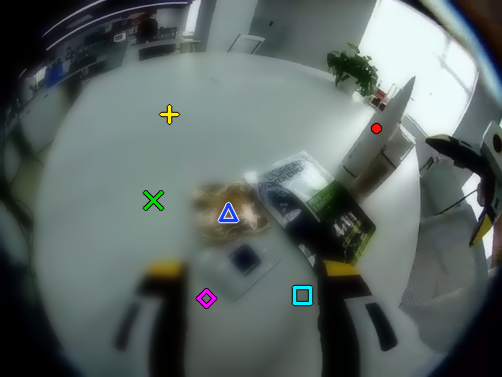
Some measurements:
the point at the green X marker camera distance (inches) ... 5.6
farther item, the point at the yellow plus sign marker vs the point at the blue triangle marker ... point at the yellow plus sign marker
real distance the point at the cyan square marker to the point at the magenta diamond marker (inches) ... 3.3
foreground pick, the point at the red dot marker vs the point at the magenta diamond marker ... point at the magenta diamond marker
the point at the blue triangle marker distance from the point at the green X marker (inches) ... 3.1
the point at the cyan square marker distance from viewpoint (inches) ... 4.8
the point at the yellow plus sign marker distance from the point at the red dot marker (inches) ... 11.8
